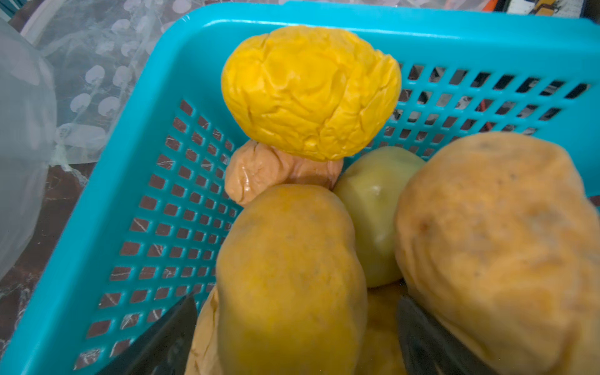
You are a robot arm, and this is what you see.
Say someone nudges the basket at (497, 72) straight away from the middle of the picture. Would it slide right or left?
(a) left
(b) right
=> (b) right
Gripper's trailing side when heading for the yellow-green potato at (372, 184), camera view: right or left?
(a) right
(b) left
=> (b) left
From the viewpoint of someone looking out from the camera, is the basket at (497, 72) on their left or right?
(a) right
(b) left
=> (a) right
